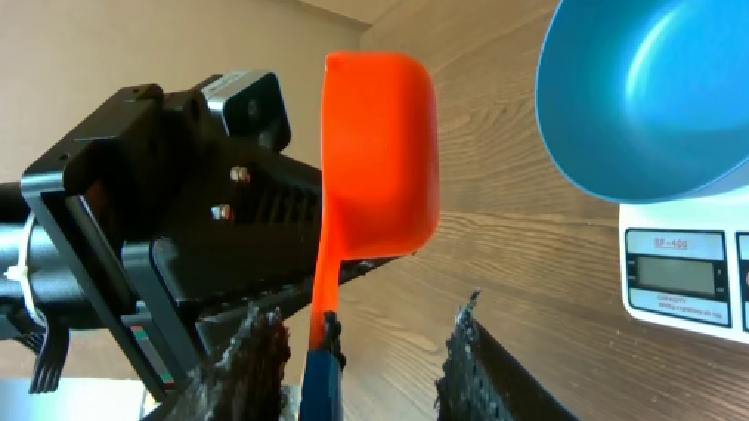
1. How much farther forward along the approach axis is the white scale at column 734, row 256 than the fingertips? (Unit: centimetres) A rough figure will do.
16
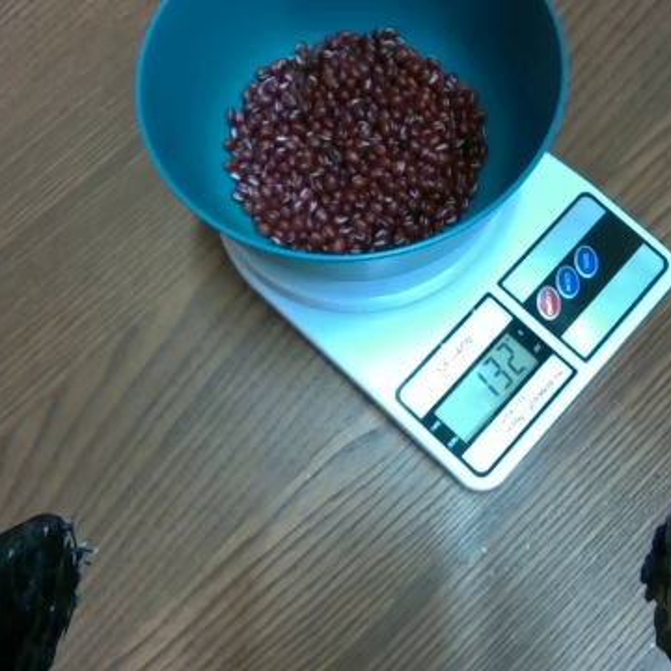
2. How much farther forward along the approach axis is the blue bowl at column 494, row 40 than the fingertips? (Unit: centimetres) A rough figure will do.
23
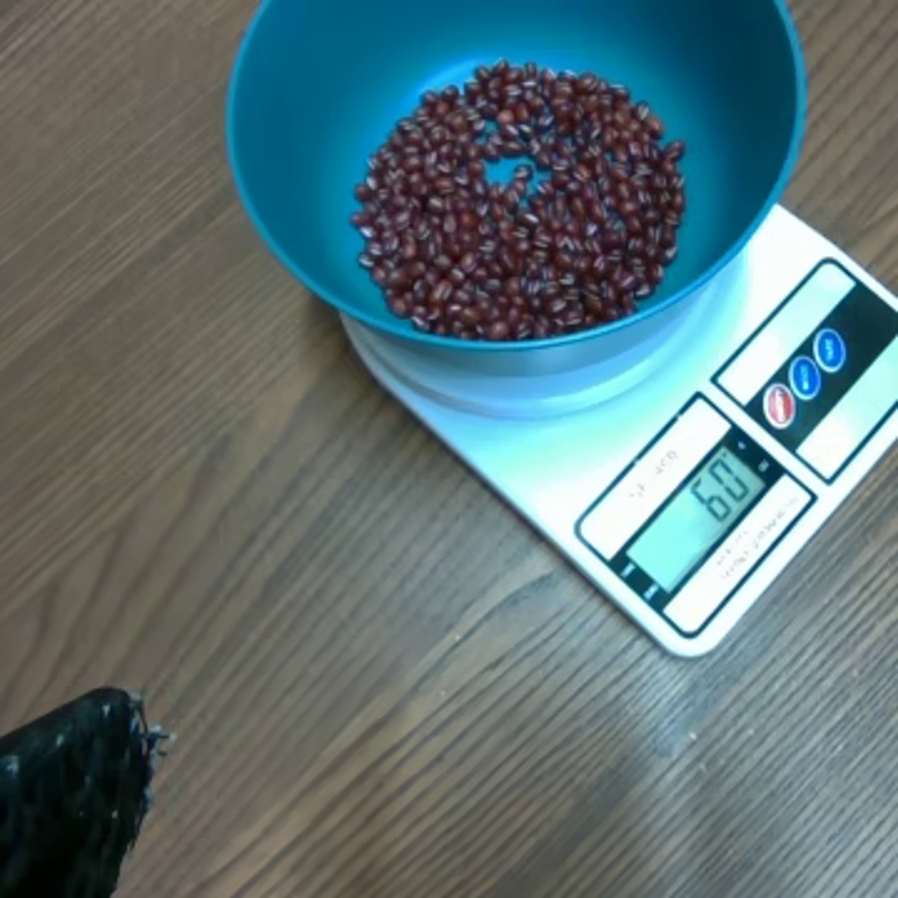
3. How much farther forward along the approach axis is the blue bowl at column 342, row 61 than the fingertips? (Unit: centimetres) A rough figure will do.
24
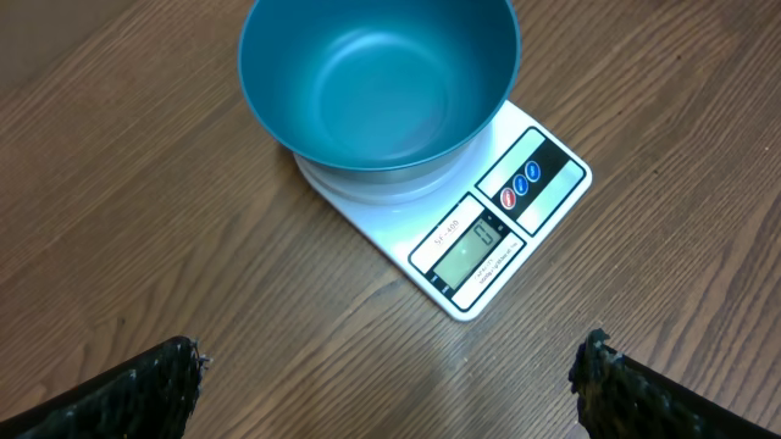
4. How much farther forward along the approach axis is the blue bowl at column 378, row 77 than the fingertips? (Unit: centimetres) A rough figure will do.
24
